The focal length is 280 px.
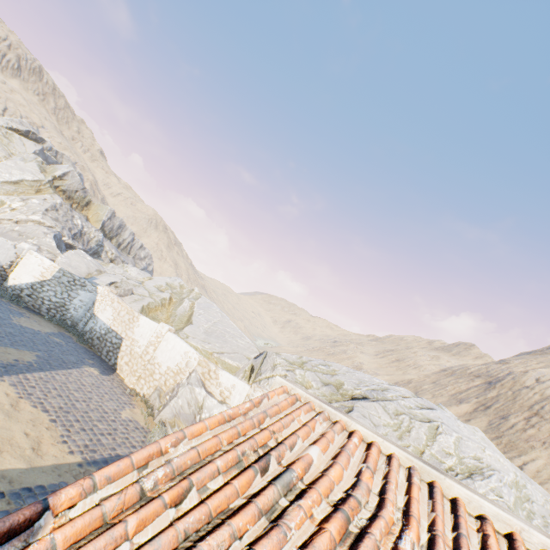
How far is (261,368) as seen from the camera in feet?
43.6

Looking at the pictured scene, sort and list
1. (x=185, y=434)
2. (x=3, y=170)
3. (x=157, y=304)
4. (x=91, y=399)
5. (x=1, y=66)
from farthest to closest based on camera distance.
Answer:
(x=1, y=66) → (x=3, y=170) → (x=157, y=304) → (x=91, y=399) → (x=185, y=434)

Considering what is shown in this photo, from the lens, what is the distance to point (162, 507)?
152 cm

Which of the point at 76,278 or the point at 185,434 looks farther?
the point at 76,278

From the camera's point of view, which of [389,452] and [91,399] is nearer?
[389,452]

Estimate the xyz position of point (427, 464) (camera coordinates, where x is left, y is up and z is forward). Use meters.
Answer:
(-1.47, -1.83, 2.65)

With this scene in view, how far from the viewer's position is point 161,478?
5.62ft

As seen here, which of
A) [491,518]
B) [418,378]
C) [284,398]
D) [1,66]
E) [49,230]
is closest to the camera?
[491,518]

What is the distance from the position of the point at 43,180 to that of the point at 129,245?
42.1 ft

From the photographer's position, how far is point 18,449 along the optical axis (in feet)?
21.3

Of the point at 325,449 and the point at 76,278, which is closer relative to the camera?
the point at 325,449

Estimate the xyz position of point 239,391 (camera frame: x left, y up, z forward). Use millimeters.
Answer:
(1410, -4605, 10875)

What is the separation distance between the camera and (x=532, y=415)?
1321 inches

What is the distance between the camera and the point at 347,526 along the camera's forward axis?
1.77 metres

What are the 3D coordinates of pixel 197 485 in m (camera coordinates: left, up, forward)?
(0.49, -1.32, 1.72)

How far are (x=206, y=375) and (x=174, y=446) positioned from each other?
10.6m

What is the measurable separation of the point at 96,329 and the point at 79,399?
24.4ft

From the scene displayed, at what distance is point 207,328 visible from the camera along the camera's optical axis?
62.3 ft

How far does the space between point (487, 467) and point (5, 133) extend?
57.6 m

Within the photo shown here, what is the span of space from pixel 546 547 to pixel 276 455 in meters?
2.12

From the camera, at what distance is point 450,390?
47.0 m

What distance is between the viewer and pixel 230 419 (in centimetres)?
249

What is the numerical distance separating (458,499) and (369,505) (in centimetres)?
94
